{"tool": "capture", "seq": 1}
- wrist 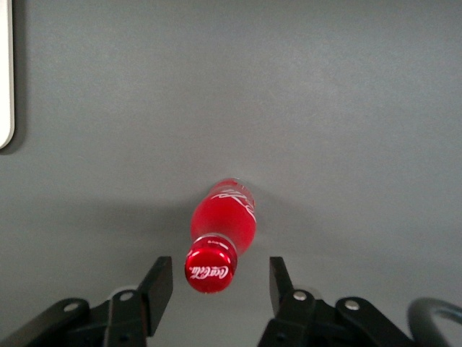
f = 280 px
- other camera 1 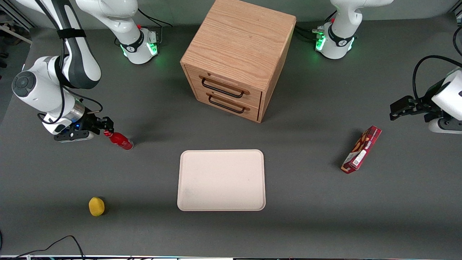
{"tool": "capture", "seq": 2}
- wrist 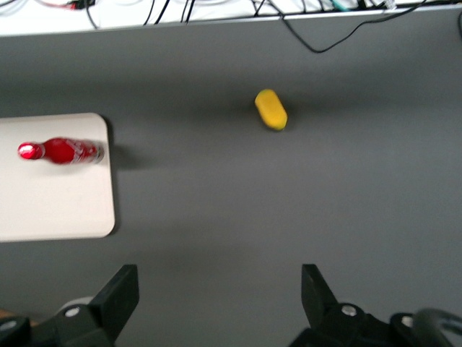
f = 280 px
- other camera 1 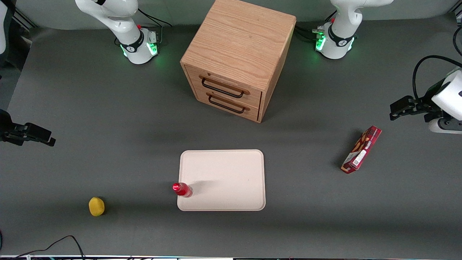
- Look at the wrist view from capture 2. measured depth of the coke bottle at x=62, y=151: 19 inches
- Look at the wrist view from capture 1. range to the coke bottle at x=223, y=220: 7 inches
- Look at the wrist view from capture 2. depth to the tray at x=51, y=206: 24 inches
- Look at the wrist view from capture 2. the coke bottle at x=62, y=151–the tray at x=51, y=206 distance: 8 inches
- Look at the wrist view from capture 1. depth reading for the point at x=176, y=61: 12 inches
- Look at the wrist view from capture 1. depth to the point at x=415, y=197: 12 inches
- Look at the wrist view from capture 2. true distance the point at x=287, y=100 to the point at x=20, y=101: 23 inches
